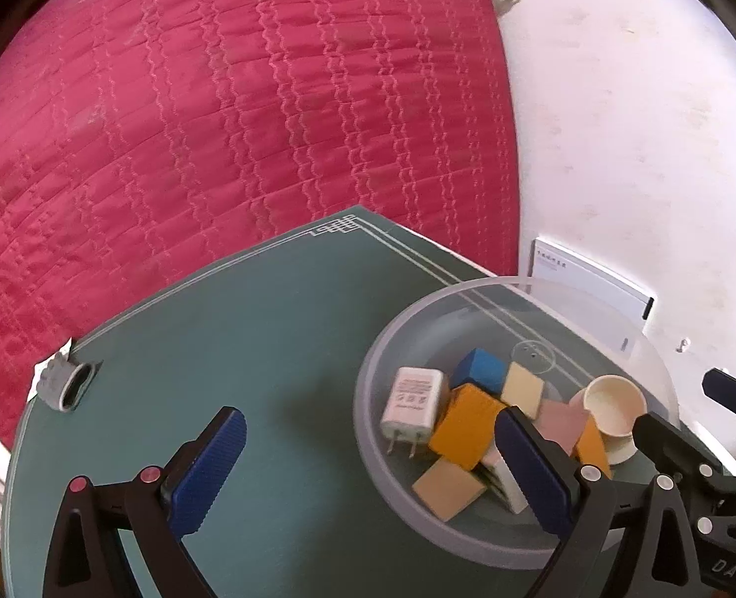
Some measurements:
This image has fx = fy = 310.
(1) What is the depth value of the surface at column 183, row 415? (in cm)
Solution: 22.6 centimeters
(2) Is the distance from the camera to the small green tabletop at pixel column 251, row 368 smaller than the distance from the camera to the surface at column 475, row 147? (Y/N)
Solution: Y
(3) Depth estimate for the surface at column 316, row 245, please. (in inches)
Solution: 18.0 inches
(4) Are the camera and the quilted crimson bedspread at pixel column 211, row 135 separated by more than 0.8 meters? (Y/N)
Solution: N
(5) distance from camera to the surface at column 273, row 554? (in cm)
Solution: 12.8 centimeters
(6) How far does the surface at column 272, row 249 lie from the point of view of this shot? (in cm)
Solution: 47.6 centimeters
